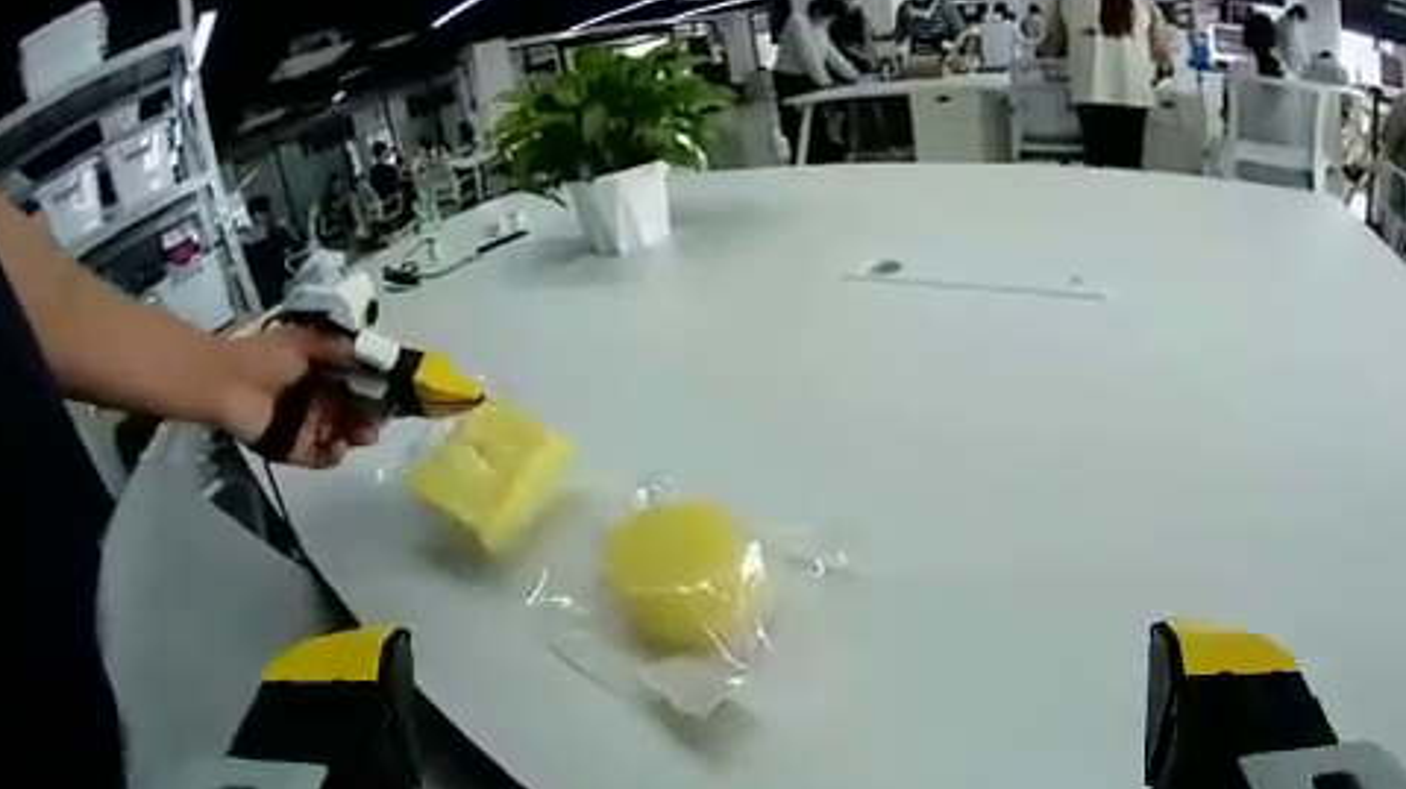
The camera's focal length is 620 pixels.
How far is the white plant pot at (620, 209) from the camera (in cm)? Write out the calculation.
Real span ≈ 14.7 cm
Opposite edges: (579, 224), (670, 201)
Span in the image = sqrt((670 - 579)^2 + (224 - 201)^2) = 94 px
Depth = focal length * real span / span in the image = 620 * 14.7 / 94 = 97.0 cm
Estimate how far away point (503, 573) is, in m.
0.342
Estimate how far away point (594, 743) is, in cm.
23.4
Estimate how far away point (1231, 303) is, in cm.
48.2
